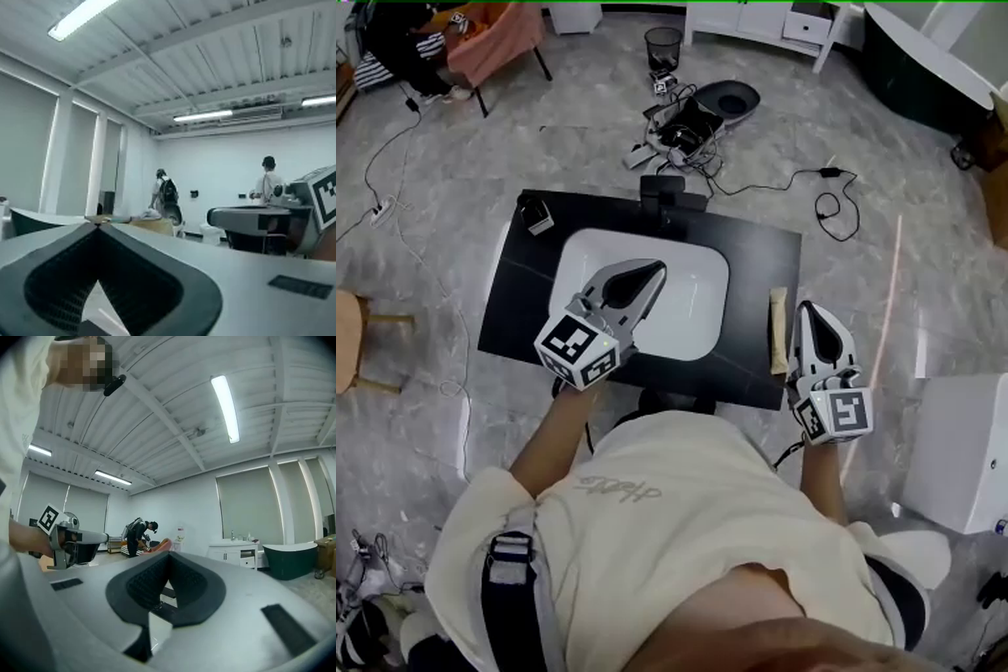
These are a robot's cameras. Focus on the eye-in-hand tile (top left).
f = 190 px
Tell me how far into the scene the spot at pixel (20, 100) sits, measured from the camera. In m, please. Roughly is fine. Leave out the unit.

2.19

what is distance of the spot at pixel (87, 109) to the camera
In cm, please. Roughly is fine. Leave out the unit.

344

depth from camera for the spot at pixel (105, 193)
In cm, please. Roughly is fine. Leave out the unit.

408

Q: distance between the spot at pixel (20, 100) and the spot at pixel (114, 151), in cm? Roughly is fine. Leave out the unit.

238

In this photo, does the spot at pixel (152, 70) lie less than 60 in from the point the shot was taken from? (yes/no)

no

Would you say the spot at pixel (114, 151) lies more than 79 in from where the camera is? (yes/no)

yes

